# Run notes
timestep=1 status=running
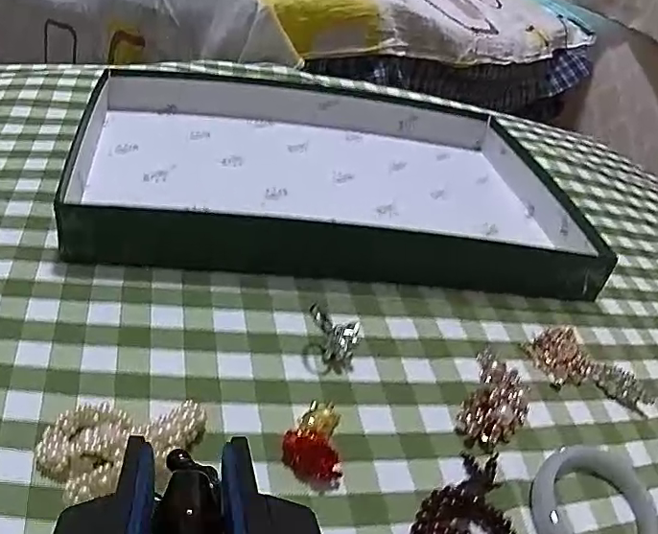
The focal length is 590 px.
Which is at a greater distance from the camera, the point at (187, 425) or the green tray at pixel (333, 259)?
As for the point at (187, 425) and the green tray at pixel (333, 259), the farther away is the green tray at pixel (333, 259).

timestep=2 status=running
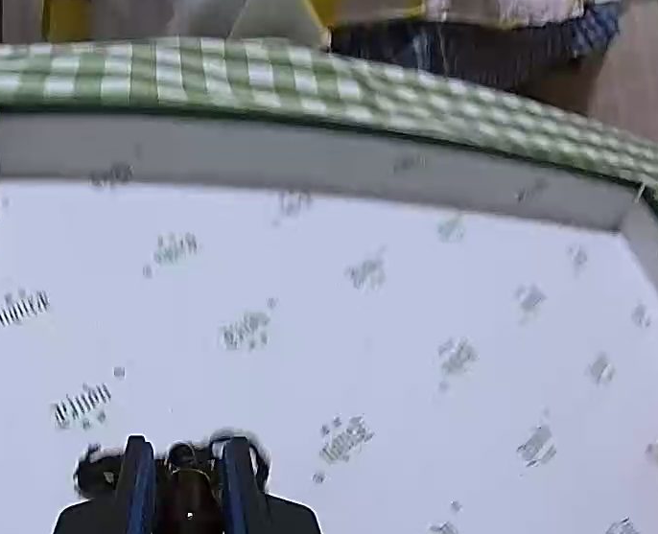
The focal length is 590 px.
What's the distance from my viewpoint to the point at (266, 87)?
The camera sees the point at (266, 87) at a depth of 0.336 m.

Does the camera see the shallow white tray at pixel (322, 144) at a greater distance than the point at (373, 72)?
No.

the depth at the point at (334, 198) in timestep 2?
The distance from the camera to the point at (334, 198) in timestep 2 is 0.254 m.

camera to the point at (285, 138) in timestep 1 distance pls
Looking through the camera, the point at (285, 138) in timestep 1 is about 0.442 m away.

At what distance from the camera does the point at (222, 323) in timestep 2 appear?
Seen from the camera, the point at (222, 323) in timestep 2 lies at a depth of 0.188 m.

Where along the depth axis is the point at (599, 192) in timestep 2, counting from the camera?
Looking through the camera, the point at (599, 192) in timestep 2 is about 0.295 m away.

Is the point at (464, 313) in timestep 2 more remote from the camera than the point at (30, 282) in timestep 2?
Yes.

